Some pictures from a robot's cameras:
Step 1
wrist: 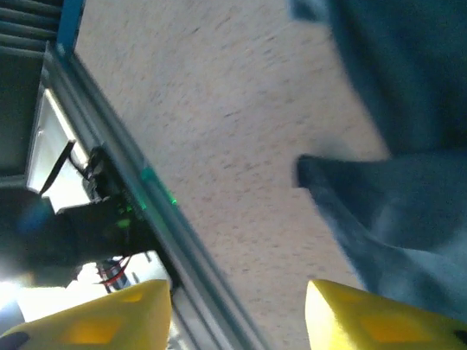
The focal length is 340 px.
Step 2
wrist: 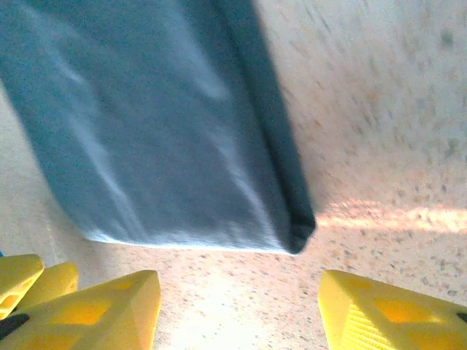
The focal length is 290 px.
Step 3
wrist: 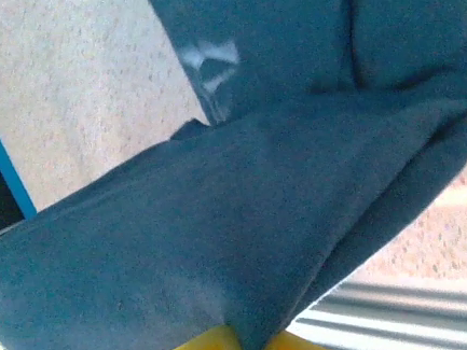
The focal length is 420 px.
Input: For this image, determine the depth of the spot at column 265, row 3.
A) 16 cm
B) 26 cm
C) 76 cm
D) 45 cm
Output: B)
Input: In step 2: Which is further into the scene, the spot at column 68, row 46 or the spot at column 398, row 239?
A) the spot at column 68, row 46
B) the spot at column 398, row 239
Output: A)
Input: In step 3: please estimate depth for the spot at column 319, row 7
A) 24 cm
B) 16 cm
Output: A)
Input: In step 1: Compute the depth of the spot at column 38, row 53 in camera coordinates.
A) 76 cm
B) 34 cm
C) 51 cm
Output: C)
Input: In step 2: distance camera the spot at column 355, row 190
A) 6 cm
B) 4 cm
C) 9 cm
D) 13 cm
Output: D)
